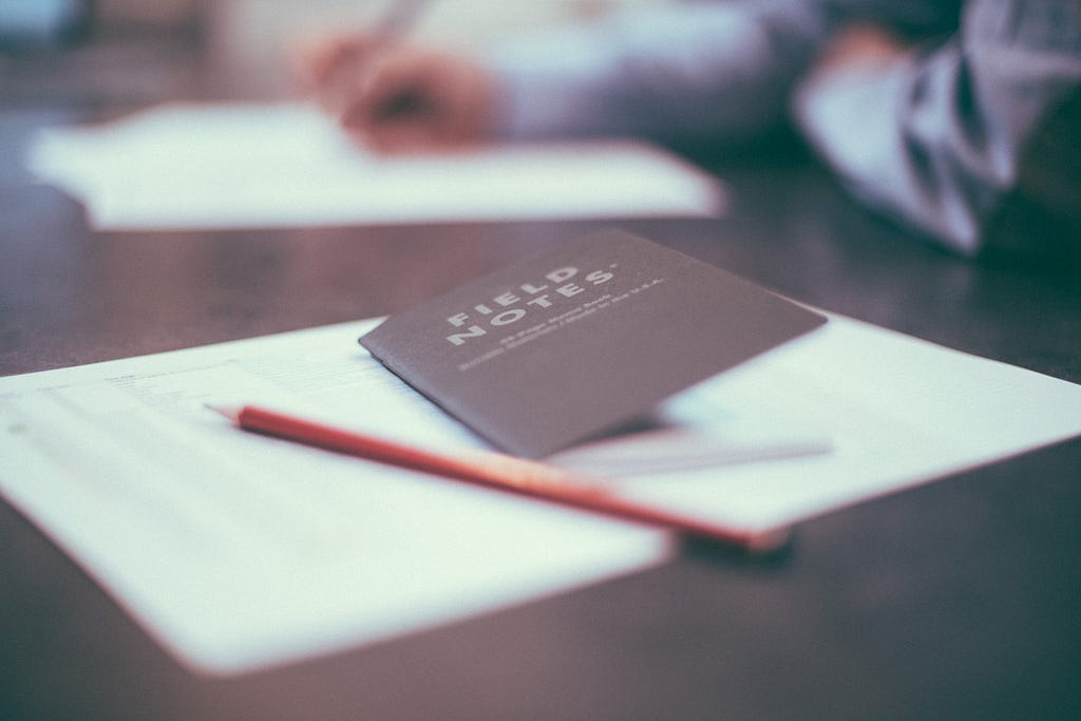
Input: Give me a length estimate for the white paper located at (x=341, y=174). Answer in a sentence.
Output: Along its longest axis, the white paper located at (x=341, y=174) measures 12.7 inches.
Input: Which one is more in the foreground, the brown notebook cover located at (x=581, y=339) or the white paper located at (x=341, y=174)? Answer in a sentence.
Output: Of the two, the brown notebook cover located at (x=581, y=339) and the white paper located at (x=341, y=174), the one nearest the camera is the brown notebook cover.
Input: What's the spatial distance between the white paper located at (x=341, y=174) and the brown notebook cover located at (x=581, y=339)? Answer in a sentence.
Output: A string stretched from the white paper located at (x=341, y=174) to the brown notebook cover located at (x=581, y=339) would measure 12.9 inches.
